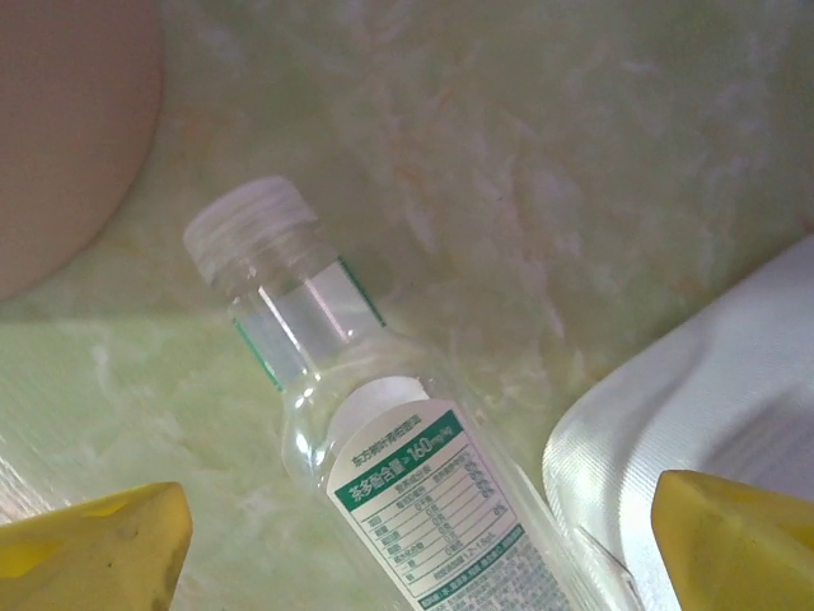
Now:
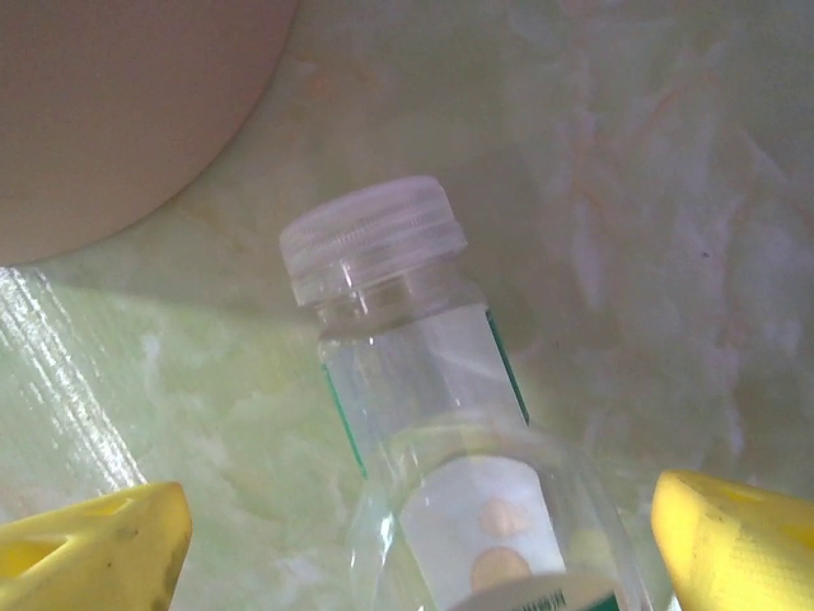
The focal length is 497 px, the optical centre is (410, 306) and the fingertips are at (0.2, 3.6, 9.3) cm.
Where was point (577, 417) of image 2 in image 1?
[440, 335]
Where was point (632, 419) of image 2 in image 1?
[481, 327]
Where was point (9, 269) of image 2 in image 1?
out of view
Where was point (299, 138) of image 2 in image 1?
[185, 173]
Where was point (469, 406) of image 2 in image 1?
[353, 338]
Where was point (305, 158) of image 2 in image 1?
[193, 187]
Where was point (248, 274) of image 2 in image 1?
[167, 282]
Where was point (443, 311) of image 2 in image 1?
[317, 272]
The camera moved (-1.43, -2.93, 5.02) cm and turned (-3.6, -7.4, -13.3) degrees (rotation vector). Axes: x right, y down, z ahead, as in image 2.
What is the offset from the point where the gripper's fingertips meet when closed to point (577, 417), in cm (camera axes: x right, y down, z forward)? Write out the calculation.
Match in image 1: (440, 335)
Lens distortion: small
Without the rotation = (440, 335) rotated by (3.6, 7.4, 13.3) degrees = (501, 318)
Shift in y = 318 − 417 = -99 px
Pixels from centre = 318 − 306 = 12 px
Depth = (focal length × move down − pixels from centre × move ahead) ÷ shift = (497 × (-2.93) − 12 × 5.02) ÷ (-99) = (-1456.21 − 60.24) ÷ (-99) = -1516.45 ÷ (-99) = 15.3 cm
Right of the camera = (x − centre x) × depth ÷ focal length = (577 − 410) × 15.3 ÷ 497 = 5.1 cm
Down from the camera = (y − centre y) × depth ÷ focal length = (417 − 306) × 15.3 ÷ 497 = 3.4 cm
From the fingertips = (right, down, depth) − fingertips = (5.1, 3.4, 15.3) − (0.2, 3.6, 9.3) = (4.9, -0.2, 6.0) cm
Between the fingers? no
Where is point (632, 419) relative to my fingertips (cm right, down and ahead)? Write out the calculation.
Match in image 1: (481, 327)
Lens distortion: small
Without the rotation = (481, 327) rotated by (3.6, 7.4, 13.3) degrees = (544, 320)
Shift in y = 320 − 419 = -99 px
Pixels from centre = 320 − 306 = 14 px
Depth = (focal length × move down − pixels from centre × move ahead) ÷ shift = (497 × (-2.93) − 14 × 5.02) ÷ (-99) = (-1456.21 − 70.28) ÷ (-99) = -1526.49 ÷ (-99) = 15.4 cm
Right of the camera = (x − centre x) × depth ÷ focal length = (632 − 410) × 15.4 ÷ 497 = 6.9 cm
Down from the camera = (y − centre y) × depth ÷ focal length = (419 − 306) × 15.4 ÷ 497 = 3.5 cm
From the fingertips = (right, down, depth) − fingertips = (6.9, 3.5, 15.4) − (0.2, 3.6, 9.3) = (6.7, -0.1, 6.1) cm
Between the fingers? no
